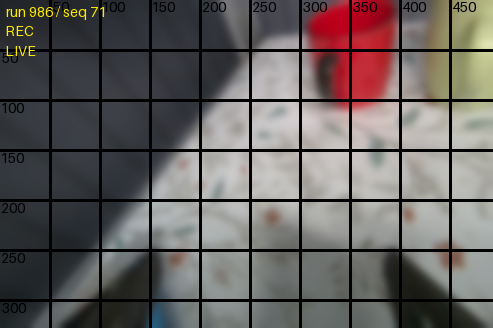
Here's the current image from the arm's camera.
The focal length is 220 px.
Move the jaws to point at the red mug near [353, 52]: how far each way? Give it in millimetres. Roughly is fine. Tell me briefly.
You'd go 76 mm right and 58 mm up.
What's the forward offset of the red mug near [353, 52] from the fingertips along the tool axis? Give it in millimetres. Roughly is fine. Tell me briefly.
Around 151 mm to go.
